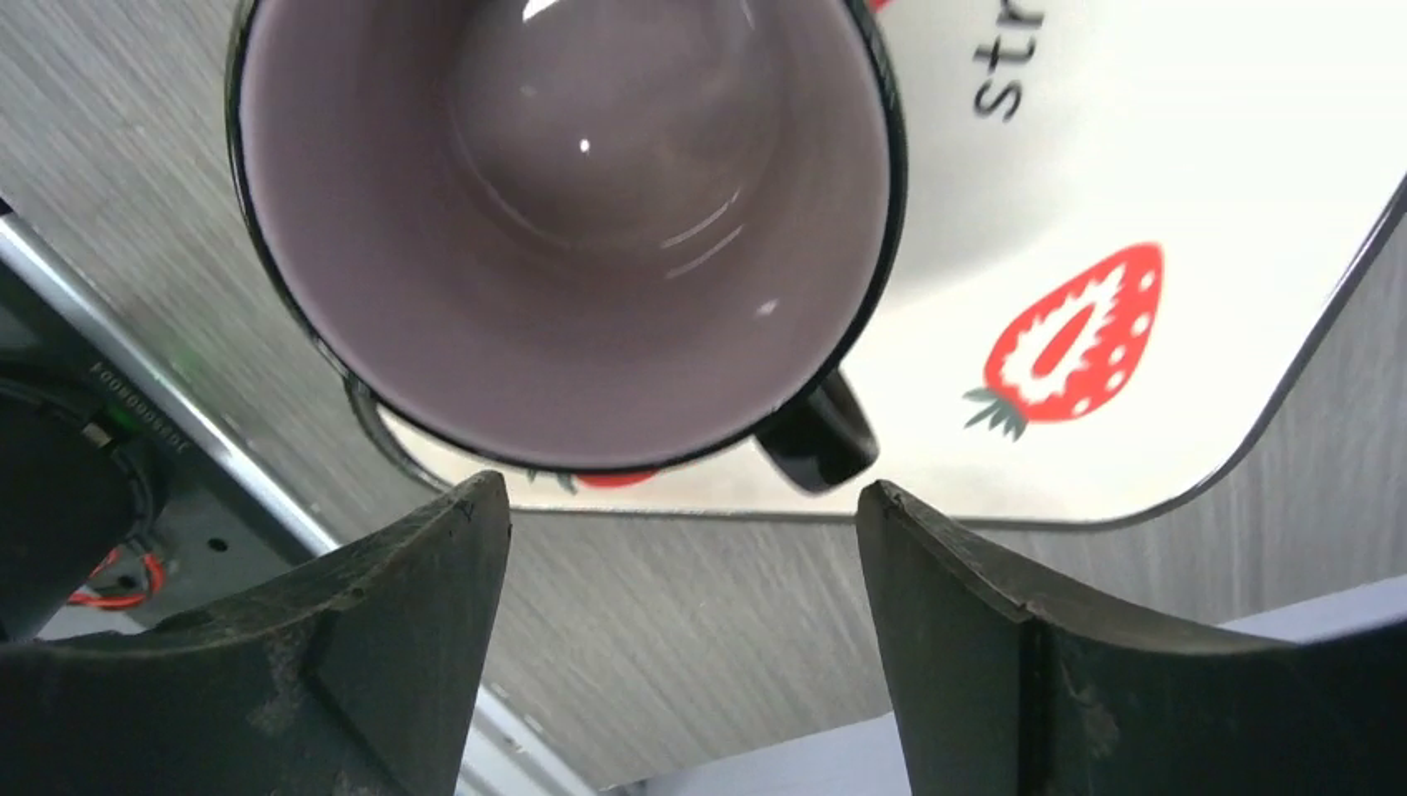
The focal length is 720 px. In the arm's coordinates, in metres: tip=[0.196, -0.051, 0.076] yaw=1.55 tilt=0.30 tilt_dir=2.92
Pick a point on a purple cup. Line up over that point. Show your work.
Purple cup: at (566, 216)
Where the gripper would land: (668, 338)
Offset right in the picture ≈ -0.026 m
Offset up in the picture ≈ 0.038 m
Picture right, in the arm's axes = (cos(yaw), sin(yaw)) = (cos(1.55), sin(1.55)) = (0.021, 1.000)
Picture up, in the arm's axes = (-sin(yaw), cos(yaw)) = (-1.000, 0.021)
Move = offset right × picture right + offset up × picture up = -0.026 × (0.021, 1.000) + 0.038 × (-1.000, 0.021) = (-0.039, -0.025) m
New position = tip + move = (0.196, -0.051) + (-0.039, -0.025) = (0.157, -0.076) m
Length of the move = √((-0.039)² + (-0.025)²) = 0.046 m
Lined up before moving (within 0.02 m)? 0.046 ≥ 0.02, so no
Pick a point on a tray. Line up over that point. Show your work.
Tray: at (1162, 201)
Where the gripper would land: (668, 338)
Offset right in the picture ≈ 0.129 m
Offset up in the picture ≈ 0.041 m
Picture right, in the arm's axes = (cos(yaw), sin(yaw)) = (cos(1.55), sin(1.55)) = (0.021, 1.000)
Picture up, in the arm's axes = (-sin(yaw), cos(yaw)) = (-1.000, 0.021)
Move = offset right × picture right + offset up × picture up = 0.129 × (0.021, 1.000) + 0.041 × (-1.000, 0.021) = (-0.038, 0.130) m
New position = tip + move = (0.196, -0.051) + (-0.038, 0.130) = (0.158, 0.079) m
Length of the move = √((-0.038)² + 0.130²) = 0.135 m
Lined up before moving (within 0.02 m)? 0.135 ≥ 0.02, so no
